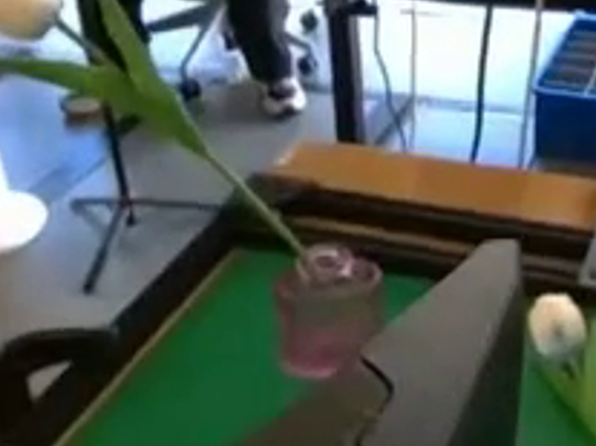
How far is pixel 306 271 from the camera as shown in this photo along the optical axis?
24.05 inches

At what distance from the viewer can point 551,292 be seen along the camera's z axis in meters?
0.66

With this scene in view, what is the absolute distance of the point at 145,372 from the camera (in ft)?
2.16

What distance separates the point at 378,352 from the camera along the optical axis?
7.7cm

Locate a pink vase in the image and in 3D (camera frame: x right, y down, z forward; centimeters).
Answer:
(329,309), at (2.3, 5.4, 60.8)

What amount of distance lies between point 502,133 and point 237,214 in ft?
5.82

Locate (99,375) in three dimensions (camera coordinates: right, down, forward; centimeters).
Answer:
(-11.7, 9.3, 64.3)

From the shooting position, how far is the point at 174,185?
252.0 centimetres

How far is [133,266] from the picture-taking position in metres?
2.27

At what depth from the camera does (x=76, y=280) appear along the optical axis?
2.26 metres

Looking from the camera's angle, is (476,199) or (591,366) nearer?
(591,366)

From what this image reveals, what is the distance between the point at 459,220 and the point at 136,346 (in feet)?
0.83

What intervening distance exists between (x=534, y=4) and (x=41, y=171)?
2004mm

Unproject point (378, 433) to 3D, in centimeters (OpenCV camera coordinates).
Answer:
(0.6, 1.4, 6.4)

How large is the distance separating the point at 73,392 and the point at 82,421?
0.062 feet

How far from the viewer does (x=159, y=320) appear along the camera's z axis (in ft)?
2.27
